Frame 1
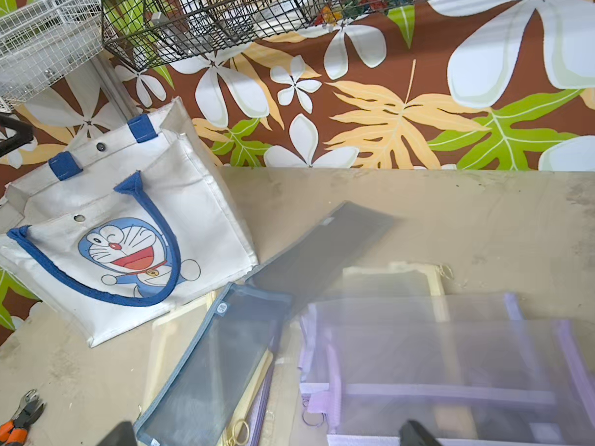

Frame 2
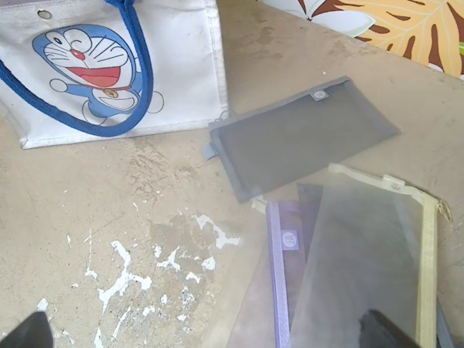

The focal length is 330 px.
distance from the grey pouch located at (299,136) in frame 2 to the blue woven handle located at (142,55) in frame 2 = 24 centimetres.
